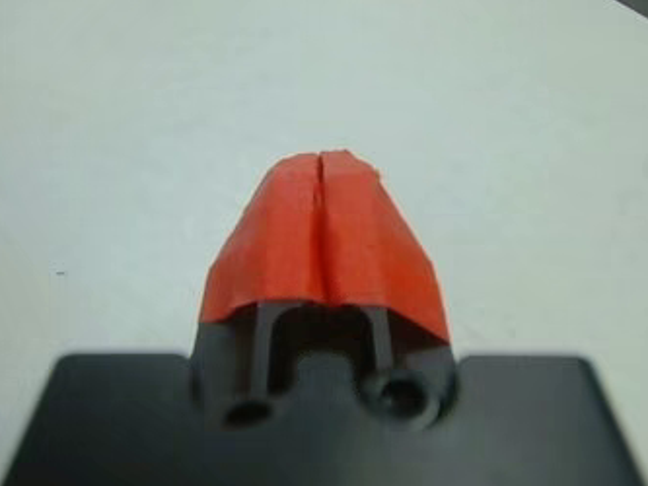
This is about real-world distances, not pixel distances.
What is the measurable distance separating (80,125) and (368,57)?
0.179 meters

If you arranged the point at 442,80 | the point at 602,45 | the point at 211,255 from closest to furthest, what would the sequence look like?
the point at 211,255, the point at 442,80, the point at 602,45

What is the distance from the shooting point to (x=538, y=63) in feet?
1.323

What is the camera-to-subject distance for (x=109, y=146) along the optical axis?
265 mm

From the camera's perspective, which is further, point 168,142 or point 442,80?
point 442,80

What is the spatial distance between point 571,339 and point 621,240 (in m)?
0.083

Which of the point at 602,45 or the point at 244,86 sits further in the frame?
the point at 602,45

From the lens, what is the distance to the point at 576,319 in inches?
10.83

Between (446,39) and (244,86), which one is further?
(446,39)

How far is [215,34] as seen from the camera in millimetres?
334

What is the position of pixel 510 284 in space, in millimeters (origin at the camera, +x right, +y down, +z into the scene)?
(89, 20, 277)

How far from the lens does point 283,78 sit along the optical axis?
32.5 cm

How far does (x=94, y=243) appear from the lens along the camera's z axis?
234 millimetres

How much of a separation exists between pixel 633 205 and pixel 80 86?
309 mm

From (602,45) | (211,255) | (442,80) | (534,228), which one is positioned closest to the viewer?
(211,255)

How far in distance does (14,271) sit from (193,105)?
0.399ft

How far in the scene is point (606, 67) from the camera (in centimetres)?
42.6

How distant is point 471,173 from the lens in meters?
0.316

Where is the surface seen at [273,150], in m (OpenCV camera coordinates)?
(-0.025, -0.047, 0.289)

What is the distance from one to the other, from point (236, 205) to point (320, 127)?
0.074m

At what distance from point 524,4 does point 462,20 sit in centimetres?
7.6

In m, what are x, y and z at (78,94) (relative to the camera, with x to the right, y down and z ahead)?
(-0.120, -0.073, 0.279)

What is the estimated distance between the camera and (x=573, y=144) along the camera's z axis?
0.357m
